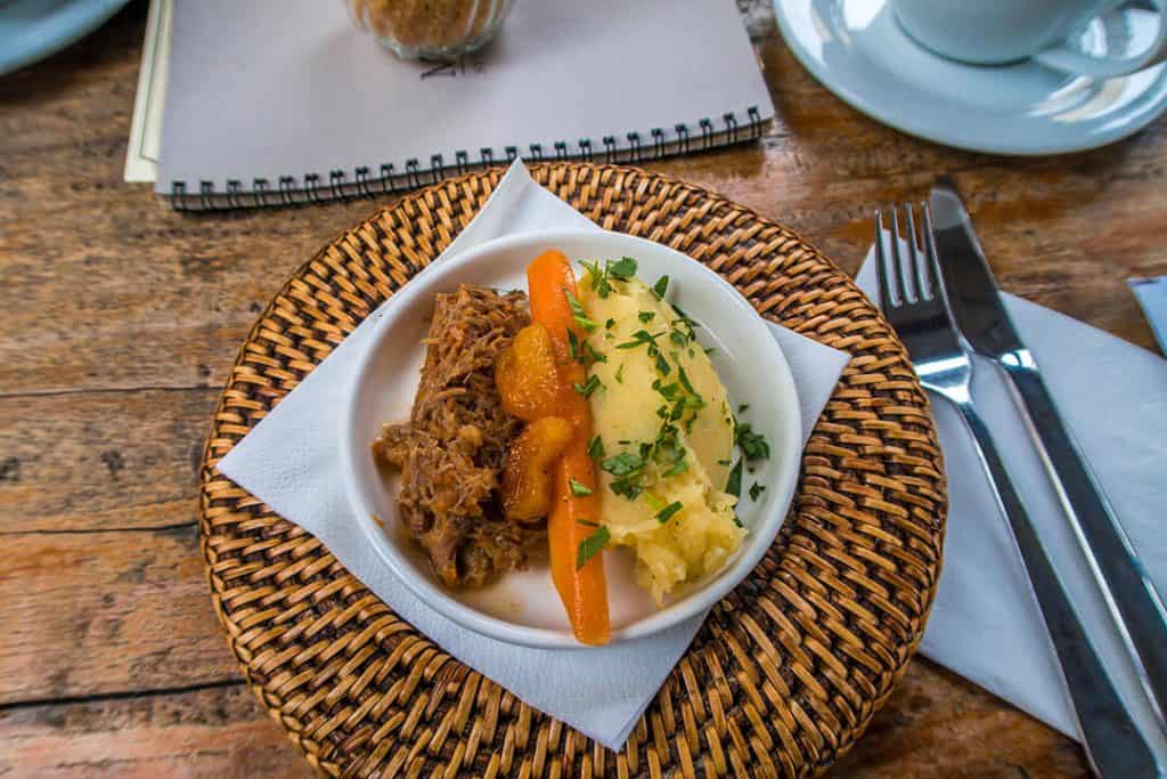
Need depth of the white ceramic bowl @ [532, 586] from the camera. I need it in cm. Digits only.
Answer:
30.2
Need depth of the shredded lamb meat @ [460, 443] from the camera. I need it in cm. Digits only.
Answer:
28.7
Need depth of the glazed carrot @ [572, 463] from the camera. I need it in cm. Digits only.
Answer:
28.5
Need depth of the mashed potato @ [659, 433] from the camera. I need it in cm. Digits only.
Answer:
28.6
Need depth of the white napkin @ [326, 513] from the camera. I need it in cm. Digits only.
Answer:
30.8
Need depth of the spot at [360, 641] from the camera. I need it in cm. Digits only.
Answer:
29.1
